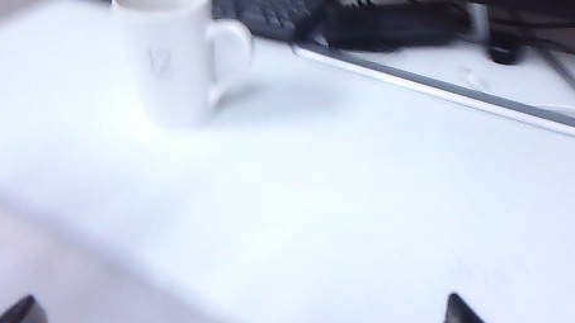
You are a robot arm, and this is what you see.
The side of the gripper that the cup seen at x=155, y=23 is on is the left.
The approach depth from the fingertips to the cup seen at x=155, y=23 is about 36.4 cm.
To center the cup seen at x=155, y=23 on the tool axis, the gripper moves 11.7 cm left and 12.7 cm down.
